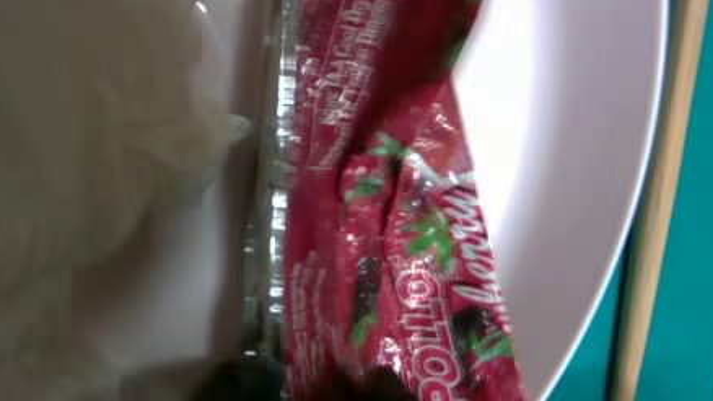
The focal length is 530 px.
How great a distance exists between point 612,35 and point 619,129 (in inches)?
0.65

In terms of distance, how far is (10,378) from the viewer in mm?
81

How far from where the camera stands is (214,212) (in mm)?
89

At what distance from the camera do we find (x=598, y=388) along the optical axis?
0.15m

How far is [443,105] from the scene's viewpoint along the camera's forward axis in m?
0.09

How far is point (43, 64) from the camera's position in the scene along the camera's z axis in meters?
0.07

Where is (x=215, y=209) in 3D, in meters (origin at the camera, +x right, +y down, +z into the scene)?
(-0.024, 0.002, 0.088)

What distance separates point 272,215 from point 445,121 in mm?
33

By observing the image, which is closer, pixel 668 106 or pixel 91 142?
pixel 91 142

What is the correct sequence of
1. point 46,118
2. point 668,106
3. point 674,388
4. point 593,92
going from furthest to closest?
point 674,388 → point 668,106 → point 593,92 → point 46,118

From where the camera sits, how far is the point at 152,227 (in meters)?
0.09

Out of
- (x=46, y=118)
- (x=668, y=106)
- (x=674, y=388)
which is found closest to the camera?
(x=46, y=118)

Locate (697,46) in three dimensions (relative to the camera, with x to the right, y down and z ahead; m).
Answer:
(0.077, -0.035, 0.127)

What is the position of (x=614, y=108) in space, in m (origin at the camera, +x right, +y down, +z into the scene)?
(0.045, -0.016, 0.097)

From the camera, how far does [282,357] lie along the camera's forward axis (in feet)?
0.25

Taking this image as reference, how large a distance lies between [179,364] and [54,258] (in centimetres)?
3.0

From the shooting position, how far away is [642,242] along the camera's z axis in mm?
135

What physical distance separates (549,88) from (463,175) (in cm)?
2.6

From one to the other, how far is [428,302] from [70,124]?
6.2 cm

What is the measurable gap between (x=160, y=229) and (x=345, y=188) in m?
0.03

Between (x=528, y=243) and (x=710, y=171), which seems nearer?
(x=528, y=243)

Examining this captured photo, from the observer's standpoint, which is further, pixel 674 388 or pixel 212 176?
pixel 674 388

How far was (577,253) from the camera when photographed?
0.11 meters
